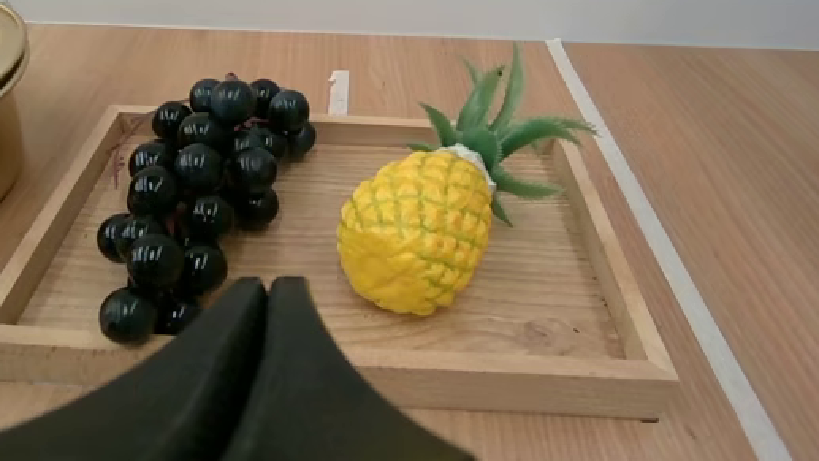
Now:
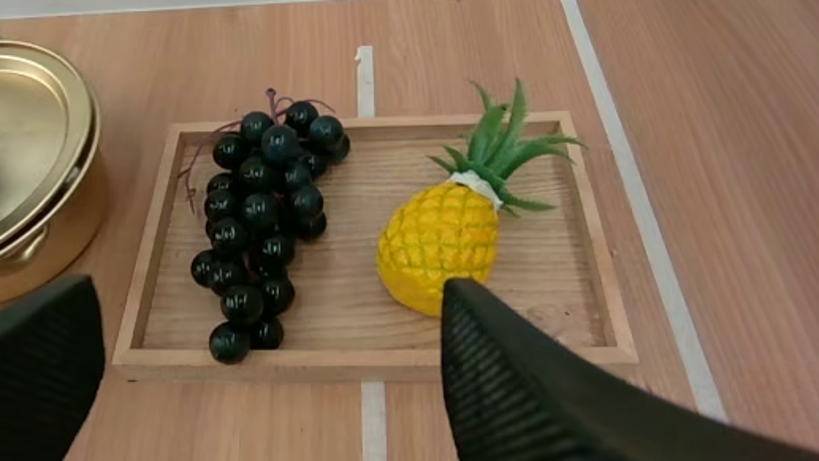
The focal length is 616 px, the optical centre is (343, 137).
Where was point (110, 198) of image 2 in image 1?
[19, 180]
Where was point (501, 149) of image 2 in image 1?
[496, 123]
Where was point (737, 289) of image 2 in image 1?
[783, 323]
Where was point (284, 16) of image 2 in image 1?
[257, 41]
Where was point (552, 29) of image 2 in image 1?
[541, 72]
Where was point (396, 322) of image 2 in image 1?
[356, 327]
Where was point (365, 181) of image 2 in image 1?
[329, 180]
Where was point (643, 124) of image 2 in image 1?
[647, 157]
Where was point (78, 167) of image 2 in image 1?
out of view
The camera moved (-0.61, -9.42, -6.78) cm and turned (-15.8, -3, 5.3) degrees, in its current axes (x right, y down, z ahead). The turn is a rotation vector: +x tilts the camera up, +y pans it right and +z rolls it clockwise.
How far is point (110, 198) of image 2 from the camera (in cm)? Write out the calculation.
In image 1: (19, 180)
Lens distortion: small
Corrected for the turn = (19, 180) rotated by (15.8, 3, -5.3) degrees = (53, 38)
Disparity in y = 38 − 198 = -160 px
Pixels from centre = 38 − 137 = -99 px
Depth = (focal length × move down − pixels from centre × move ahead) / disparity = (616 × (-9.42) − (-99) × (-6.78)) / (-160) = (-5802.72 − 671.22) / (-160) = -6473.94 / (-160) = 40.5 cm
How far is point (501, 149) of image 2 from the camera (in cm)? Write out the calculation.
In image 1: (496, 123)
Lens distortion: small
Corrected for the turn = (496, 123) rotated by (15.8, 3, -5.3) degrees = (529, -71)
Disparity in y = -71 − 149 = -220 px
Pixels from centre = -71 − 137 = -208 px
Depth = (focal length × move down − pixels from centre × move ahead) / disparity = (616 × (-9.42) − (-208) × (-6.78)) / (-220) = (-5802.72 − 1410.24) / (-220) = -7212.96 / (-220) = 32.8 cm
